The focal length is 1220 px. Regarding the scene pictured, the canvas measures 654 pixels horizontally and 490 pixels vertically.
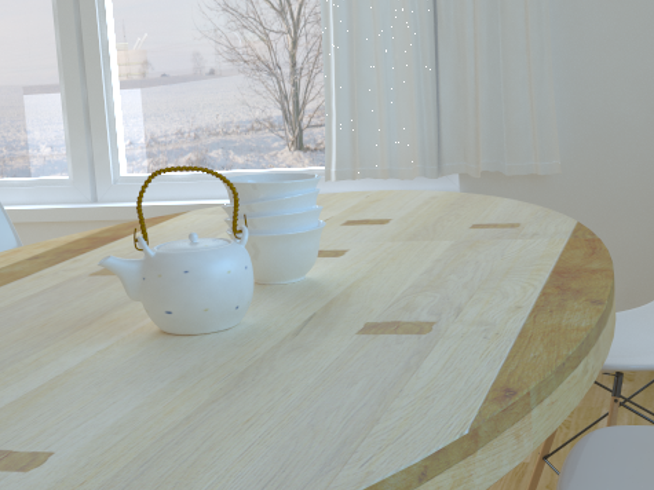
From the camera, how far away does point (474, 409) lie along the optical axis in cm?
117

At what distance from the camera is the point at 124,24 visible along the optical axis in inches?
171

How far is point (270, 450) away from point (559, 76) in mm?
2964

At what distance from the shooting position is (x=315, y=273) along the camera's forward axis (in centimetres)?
190

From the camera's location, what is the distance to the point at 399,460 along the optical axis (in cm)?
105

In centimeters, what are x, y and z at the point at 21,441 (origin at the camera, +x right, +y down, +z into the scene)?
(-29, 19, 118)

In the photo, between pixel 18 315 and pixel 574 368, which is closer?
pixel 574 368

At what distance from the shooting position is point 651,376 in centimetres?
371

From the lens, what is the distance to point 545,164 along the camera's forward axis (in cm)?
384

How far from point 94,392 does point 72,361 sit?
15 cm

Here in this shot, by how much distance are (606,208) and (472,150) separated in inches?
18.5

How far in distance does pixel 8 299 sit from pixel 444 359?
80cm

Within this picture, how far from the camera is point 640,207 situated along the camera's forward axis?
386cm

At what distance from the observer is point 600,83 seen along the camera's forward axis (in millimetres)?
3828

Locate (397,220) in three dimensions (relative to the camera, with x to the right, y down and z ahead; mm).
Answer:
(137, -47, 2363)

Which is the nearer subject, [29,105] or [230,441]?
[230,441]

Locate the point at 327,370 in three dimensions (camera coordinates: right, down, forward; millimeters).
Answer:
(0, 137, 1344)

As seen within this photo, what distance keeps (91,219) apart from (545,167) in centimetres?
163

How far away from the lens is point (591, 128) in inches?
152

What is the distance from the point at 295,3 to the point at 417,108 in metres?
0.63

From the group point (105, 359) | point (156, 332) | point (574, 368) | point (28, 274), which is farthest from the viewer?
point (28, 274)

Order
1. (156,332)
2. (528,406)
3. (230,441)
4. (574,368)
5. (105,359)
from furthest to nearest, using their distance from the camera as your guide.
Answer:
(156,332)
(105,359)
(574,368)
(528,406)
(230,441)

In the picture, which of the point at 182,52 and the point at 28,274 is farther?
the point at 182,52
